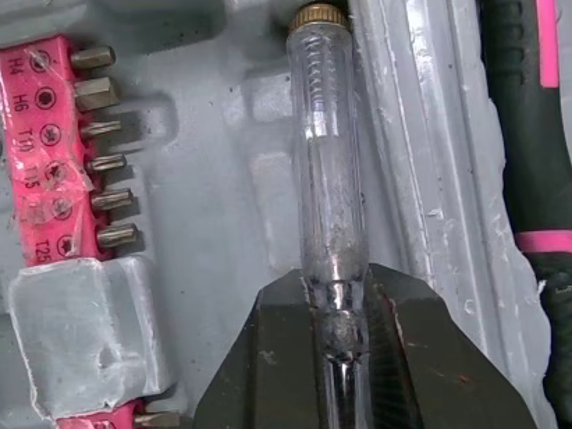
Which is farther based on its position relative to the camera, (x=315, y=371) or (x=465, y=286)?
(x=465, y=286)

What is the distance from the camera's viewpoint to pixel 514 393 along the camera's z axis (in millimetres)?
63

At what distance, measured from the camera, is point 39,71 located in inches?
4.44

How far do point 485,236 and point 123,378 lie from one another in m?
0.077

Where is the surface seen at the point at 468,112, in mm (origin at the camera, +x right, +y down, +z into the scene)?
(34, -19, 103)

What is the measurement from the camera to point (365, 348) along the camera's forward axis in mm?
96

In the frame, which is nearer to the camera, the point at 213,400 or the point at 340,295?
the point at 213,400

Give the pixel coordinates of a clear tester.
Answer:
(324,172)

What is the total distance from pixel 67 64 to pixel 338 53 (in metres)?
0.055

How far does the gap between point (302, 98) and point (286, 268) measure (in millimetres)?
34

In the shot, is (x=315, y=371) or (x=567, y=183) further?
(x=567, y=183)

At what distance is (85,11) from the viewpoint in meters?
0.111

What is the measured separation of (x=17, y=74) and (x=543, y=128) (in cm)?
10.5

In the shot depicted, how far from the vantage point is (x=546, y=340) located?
0.102 meters

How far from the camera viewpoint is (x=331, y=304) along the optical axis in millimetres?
99

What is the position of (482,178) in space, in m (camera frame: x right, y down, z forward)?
(0.037, -0.007, 0.103)

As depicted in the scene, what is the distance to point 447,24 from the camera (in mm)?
106

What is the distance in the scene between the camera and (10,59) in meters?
0.112
